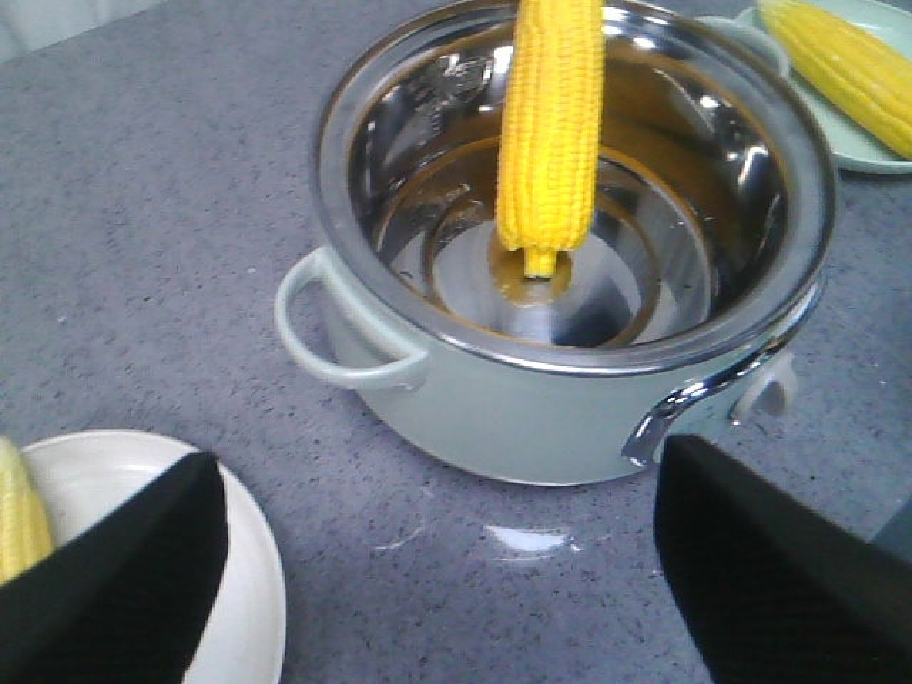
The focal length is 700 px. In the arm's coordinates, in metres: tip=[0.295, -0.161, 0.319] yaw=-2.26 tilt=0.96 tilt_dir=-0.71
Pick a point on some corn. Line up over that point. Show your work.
Corn: at (552, 107)
Spot straight below the gripper: (414, 671)
Error right in the image ≈ 0.064 m
Error up in the image ≈ 0.242 m
Image right, in the arm's axes = (cos(yaw), sin(yaw)) = (cos(-2.26), sin(-2.26)) = (-0.636, -0.772)
Image up, in the arm's axes = (-sin(yaw), cos(yaw)) = (0.772, -0.636)
Move = error right × image right + error up × image up = 0.064 × (-0.636, -0.772) + 0.242 × (0.772, -0.636) = (0.146, -0.203) m
Goal = tip + move = (0.295, -0.161) + (0.146, -0.203) = (0.441, -0.364) m
Distance to move = √(0.146² + (-0.203)²) = 0.250 m
Already lined up (within 0.02 m)? 0.250 ≥ 0.02, so no
